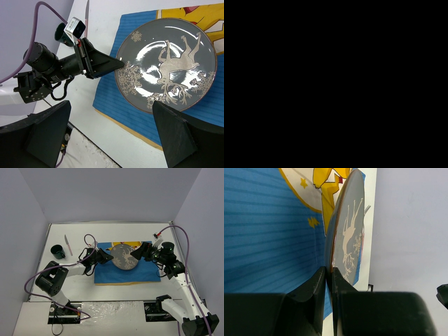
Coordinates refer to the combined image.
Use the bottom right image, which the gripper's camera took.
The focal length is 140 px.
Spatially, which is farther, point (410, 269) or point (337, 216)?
point (410, 269)

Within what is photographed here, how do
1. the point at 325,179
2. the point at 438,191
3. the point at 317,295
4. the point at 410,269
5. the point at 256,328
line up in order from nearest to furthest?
1. the point at 256,328
2. the point at 317,295
3. the point at 325,179
4. the point at 438,191
5. the point at 410,269

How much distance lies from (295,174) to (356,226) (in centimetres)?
12.2

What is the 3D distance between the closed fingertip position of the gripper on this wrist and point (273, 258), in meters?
0.087

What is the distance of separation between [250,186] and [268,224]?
45mm

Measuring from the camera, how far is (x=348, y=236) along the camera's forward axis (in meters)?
0.196

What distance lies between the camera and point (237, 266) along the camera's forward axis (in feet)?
0.481

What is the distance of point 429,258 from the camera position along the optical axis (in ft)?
1.982

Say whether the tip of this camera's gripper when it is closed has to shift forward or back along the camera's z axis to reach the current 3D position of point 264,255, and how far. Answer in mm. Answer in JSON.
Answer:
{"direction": "forward", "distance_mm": 25}

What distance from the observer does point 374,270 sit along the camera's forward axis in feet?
2.415

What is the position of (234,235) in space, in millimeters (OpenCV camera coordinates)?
(-104, -20, 142)

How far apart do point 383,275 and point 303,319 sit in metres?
0.721

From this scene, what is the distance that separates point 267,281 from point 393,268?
2.095ft

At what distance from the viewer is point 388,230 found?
0.664 meters

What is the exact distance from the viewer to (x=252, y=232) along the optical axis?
0.158m

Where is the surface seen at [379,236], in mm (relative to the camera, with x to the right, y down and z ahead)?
(226, -90, 690)

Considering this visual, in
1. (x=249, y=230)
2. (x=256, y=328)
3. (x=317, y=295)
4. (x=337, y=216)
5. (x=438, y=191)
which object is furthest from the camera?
(x=438, y=191)

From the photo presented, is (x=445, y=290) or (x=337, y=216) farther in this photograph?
(x=445, y=290)

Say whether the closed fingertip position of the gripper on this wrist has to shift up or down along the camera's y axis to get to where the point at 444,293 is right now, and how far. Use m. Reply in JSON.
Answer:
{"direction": "down", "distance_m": 0.055}

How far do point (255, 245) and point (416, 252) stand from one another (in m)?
0.659

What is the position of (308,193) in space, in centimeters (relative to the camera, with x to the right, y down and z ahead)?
(-4.4, -10.5, 23.5)

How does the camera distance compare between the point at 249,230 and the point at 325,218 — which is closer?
the point at 249,230

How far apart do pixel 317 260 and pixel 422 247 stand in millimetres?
546

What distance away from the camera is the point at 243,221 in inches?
5.80

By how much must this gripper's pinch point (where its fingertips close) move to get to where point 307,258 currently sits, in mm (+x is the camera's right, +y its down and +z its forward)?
(-45, -9, 101)

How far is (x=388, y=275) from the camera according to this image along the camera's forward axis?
70.6 centimetres

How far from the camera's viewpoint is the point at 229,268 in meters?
0.140
